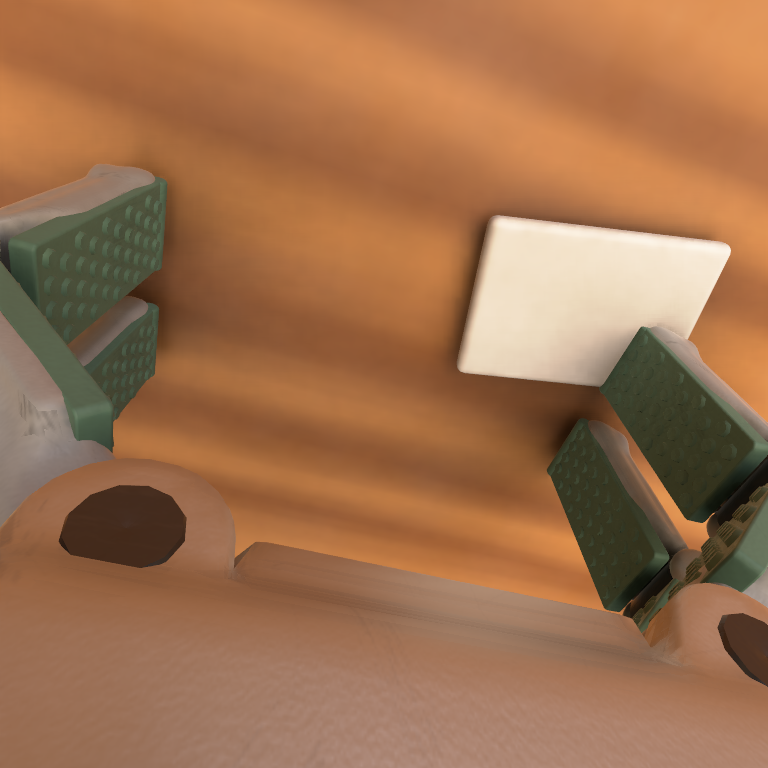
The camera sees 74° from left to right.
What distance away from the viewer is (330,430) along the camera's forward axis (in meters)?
0.151

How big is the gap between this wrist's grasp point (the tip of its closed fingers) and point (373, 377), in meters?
0.014

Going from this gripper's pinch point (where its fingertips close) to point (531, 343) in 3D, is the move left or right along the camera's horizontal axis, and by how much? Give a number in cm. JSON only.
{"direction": "right", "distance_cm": 3.5}

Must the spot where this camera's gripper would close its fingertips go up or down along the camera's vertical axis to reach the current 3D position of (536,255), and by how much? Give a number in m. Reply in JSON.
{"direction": "up", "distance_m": 0.019}

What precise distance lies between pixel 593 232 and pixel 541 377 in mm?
38

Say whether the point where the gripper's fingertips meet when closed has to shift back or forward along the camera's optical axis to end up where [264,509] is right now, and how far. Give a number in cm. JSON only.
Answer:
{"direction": "forward", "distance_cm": 4.1}

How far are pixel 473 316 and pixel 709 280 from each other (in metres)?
0.054

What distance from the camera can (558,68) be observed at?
0.100 m

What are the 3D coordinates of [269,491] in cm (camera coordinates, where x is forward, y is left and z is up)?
(16.5, 3.7, -3.5)

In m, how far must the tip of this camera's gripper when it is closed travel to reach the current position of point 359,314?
0.011

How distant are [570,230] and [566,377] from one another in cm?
3.8

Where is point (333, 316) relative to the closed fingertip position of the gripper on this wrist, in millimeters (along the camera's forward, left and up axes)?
(1, 14, 8)

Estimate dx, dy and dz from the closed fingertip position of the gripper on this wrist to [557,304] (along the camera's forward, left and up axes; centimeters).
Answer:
(-0.9, -4.0, 1.0)

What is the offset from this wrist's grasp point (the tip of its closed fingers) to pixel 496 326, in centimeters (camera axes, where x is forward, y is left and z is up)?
(-0.6, -2.6, 0.5)

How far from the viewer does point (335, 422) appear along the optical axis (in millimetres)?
149

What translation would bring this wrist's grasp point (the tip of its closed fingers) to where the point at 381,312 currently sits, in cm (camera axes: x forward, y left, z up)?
(0.1, 0.2, 0.9)

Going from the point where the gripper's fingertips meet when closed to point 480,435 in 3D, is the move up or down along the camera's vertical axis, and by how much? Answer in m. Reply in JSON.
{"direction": "down", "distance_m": 0.024}

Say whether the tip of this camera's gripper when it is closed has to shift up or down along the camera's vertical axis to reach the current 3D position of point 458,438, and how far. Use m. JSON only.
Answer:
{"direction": "down", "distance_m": 0.025}

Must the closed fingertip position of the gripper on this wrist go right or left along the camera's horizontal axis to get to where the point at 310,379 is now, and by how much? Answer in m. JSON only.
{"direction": "left", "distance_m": 0.022}

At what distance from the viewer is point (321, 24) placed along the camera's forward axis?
97mm
